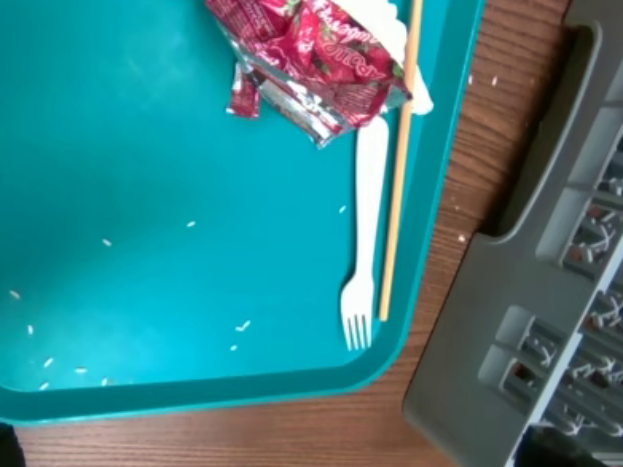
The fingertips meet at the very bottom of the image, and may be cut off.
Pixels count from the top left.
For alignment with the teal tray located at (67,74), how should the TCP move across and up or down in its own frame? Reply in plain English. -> 0.101 metres to the left and 0.046 metres up, then it's aligned.
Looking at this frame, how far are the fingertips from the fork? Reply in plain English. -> 0.281 metres, roughly.
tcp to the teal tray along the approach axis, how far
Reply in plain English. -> About 0.204 metres, forward only.
